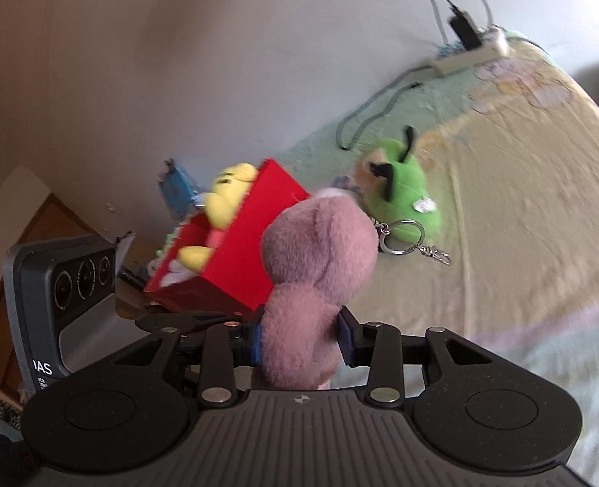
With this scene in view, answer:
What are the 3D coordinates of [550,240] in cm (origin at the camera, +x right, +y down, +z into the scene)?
(19.3, -0.2, 15.9)

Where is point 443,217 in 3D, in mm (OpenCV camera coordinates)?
(146, -26, 266)

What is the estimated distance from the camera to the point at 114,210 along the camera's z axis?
5.199 ft

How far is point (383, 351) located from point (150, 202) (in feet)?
5.051

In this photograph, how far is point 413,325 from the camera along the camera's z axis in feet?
0.724

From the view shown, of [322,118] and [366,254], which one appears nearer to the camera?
[366,254]

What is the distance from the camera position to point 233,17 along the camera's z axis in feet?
1.821

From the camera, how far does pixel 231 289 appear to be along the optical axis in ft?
0.964

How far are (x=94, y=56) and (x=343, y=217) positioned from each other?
120.0 cm

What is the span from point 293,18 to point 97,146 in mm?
1161

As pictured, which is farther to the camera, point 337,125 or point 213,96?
point 213,96

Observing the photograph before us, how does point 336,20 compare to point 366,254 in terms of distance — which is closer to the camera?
point 366,254

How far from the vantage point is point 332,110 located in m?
0.716

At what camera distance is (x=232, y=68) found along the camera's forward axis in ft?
2.249

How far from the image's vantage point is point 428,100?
0.430m

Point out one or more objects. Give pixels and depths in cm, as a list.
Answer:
- bed [514,222]: 19.6 cm
- red box [240,261]: 30.9 cm
- pink bear [317,276]: 11.9 cm
- yellow toy [225,191]: 33.0 cm

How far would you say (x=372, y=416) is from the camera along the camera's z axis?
4.7 cm

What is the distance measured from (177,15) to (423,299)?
88.2cm
